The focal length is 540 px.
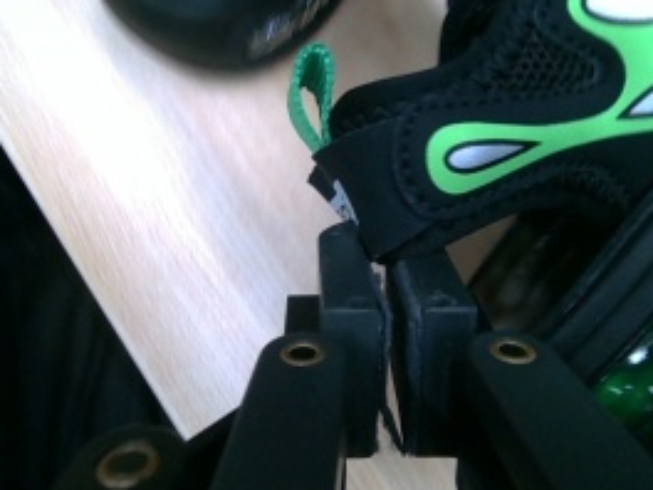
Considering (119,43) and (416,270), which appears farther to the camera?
(119,43)

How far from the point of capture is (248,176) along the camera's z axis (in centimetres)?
16.3

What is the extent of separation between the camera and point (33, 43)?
168 mm

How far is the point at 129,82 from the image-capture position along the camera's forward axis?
0.166m

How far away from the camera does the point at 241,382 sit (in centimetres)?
16.2

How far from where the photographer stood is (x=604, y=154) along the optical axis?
8.1 centimetres

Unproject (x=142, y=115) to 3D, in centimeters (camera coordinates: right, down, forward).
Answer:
(-5.7, -4.0, 16.6)

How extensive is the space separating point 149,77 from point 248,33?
41 millimetres

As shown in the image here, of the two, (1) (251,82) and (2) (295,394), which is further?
(1) (251,82)

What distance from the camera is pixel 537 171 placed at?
8.3 cm

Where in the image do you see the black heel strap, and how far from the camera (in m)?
(547, 115), 0.079 m

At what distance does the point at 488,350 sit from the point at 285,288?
9.8cm

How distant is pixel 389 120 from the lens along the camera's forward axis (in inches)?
3.32

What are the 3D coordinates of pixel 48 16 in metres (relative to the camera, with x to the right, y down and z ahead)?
(-0.089, -0.073, 0.168)

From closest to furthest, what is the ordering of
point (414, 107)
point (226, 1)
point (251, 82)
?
point (414, 107)
point (226, 1)
point (251, 82)

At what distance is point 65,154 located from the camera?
0.547 feet

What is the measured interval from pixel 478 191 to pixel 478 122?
0.037 ft

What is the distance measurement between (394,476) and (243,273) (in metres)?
0.074
